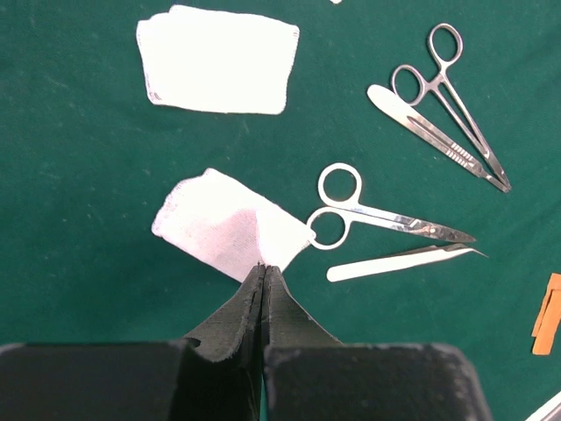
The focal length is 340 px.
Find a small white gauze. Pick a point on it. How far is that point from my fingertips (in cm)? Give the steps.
Where the fingertips would meet: at (267, 269), depth ≈ 14.8 cm
Small white gauze: at (211, 217), depth ≈ 18.5 cm
Ahead = object depth - fingertip depth = 18.5 - 14.8 = 3.7 cm
Right of the fingertips ≈ -3.2 cm
Down from the fingertips ≈ -2.2 cm
Total distance = √(ahead² + right² + down²) = √(3.7² + (-3.2)² + (-2.2)²) = 5.4 cm
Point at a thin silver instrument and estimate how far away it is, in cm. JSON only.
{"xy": [349, 210], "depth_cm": 21.2}
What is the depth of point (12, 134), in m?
0.152
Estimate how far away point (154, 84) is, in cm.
16.5
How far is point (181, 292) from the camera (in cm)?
18.9
